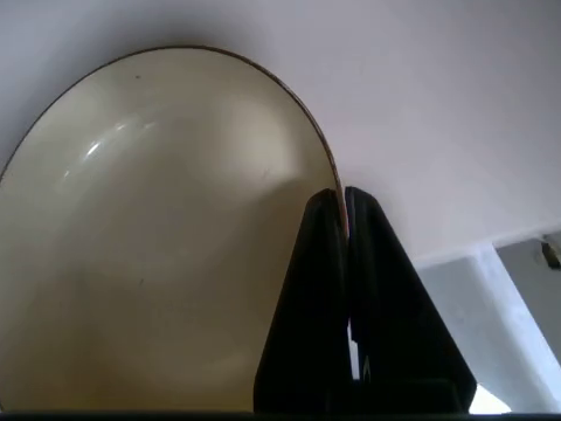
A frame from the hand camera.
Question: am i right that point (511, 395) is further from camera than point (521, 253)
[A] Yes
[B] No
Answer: A

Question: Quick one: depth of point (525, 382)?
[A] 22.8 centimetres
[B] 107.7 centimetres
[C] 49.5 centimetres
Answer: C

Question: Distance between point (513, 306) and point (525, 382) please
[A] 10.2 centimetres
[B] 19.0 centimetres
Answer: A

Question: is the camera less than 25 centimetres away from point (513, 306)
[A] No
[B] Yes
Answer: A

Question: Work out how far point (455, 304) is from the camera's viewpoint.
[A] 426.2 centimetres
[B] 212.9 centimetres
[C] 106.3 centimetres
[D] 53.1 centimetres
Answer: D

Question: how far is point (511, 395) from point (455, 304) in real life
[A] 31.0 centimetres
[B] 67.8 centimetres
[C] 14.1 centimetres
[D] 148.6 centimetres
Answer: C

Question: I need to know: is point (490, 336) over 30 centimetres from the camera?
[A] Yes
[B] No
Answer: A

